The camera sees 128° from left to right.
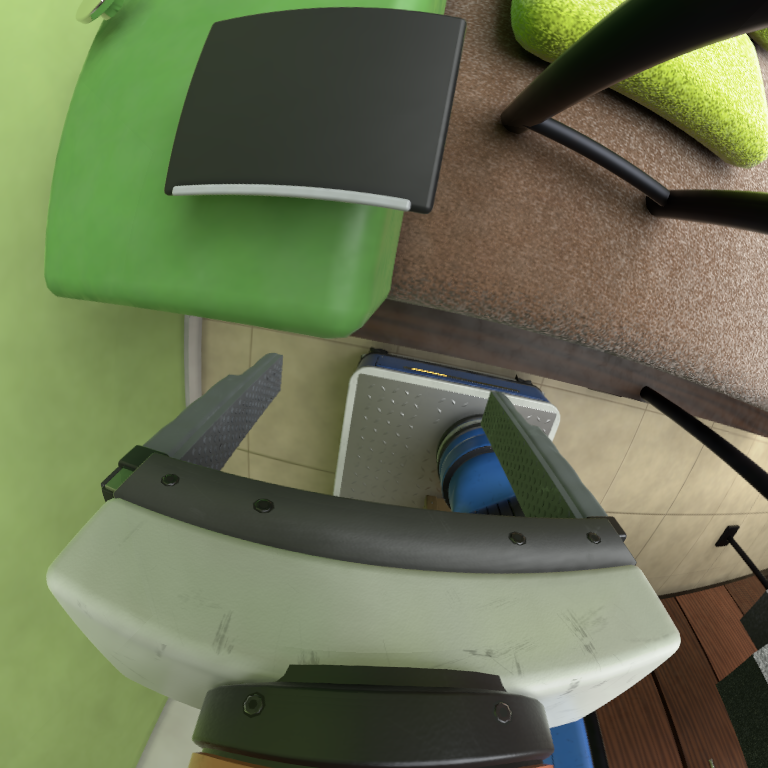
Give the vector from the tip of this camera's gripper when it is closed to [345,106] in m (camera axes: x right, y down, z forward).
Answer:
(-0.020, -0.144, -0.076)

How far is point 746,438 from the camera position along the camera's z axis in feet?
3.315

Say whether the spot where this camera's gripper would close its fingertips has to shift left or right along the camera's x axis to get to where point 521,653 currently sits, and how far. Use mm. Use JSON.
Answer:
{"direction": "right", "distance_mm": 22}

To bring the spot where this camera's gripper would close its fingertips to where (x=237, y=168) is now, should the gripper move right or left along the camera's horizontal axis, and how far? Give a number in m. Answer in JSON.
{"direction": "left", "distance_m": 0.079}

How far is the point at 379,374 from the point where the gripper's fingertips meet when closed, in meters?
0.575

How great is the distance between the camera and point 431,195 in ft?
0.482

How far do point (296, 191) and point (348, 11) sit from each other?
122mm

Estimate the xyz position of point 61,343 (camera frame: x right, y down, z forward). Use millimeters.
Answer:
(-684, -86, 494)

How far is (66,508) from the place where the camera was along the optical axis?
1.737 ft

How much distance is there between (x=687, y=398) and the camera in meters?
0.773

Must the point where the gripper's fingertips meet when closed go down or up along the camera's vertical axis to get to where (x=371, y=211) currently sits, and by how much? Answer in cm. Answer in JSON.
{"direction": "up", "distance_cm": 12.2}

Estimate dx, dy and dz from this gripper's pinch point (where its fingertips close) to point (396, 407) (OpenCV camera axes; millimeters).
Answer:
(29, 51, 598)

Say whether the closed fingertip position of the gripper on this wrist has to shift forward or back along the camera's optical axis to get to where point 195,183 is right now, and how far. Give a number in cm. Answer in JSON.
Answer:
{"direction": "back", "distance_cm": 5.8}

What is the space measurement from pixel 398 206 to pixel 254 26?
15.7 centimetres

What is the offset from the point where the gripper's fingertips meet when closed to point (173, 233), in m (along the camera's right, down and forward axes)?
(-0.167, -0.123, 0.009)

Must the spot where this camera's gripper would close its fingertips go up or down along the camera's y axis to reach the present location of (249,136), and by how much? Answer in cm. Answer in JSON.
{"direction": "up", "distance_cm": 13.7}

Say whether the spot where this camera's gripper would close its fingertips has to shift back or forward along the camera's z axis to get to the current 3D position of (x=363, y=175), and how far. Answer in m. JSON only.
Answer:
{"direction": "back", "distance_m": 0.063}

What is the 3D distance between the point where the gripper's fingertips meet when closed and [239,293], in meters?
0.130

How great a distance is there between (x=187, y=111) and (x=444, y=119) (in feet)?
0.492

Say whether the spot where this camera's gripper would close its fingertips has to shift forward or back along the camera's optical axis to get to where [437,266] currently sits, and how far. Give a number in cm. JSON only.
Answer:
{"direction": "forward", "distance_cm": 22.4}
